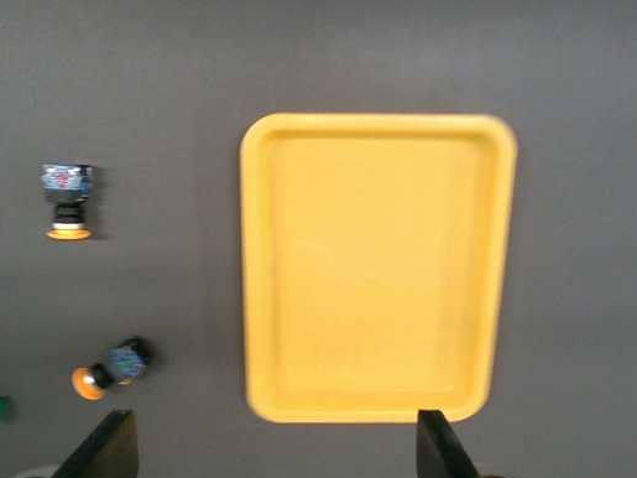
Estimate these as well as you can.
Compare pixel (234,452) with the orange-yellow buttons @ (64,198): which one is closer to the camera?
The orange-yellow buttons @ (64,198) is closer.
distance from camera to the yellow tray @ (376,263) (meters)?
Maybe 0.525m.
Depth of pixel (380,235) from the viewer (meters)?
Pixel (380,235) sits about 0.518m away.
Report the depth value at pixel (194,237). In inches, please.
20.2in from the camera.
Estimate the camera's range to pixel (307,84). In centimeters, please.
Its depth is about 48.3cm.
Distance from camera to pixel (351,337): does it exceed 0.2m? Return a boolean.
true
